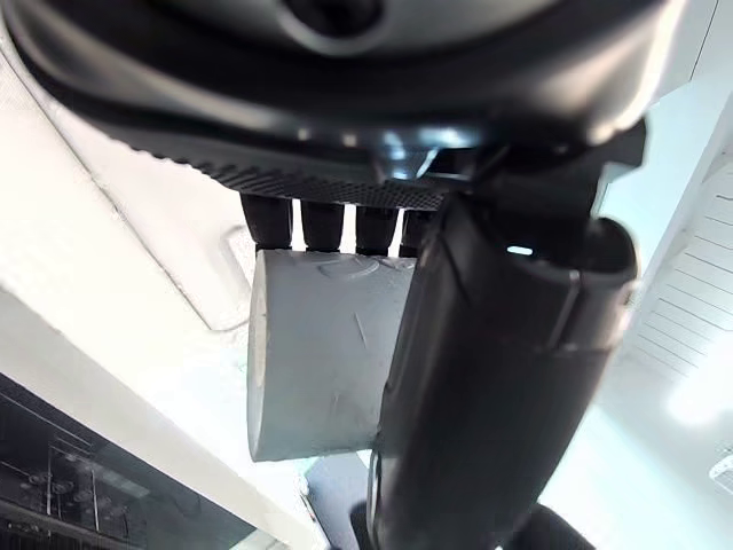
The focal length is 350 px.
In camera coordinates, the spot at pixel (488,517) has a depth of 6.5 cm.
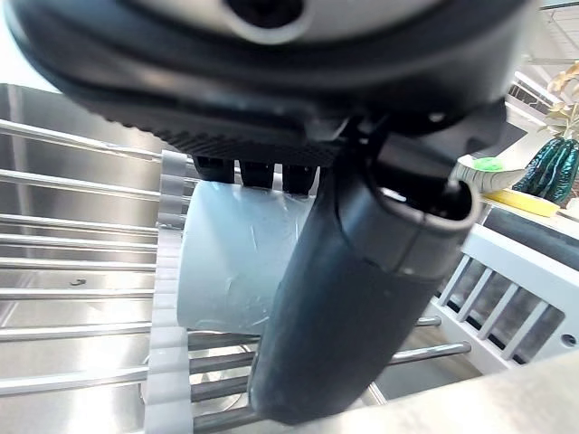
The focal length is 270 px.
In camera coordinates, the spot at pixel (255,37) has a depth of 4.1 cm.
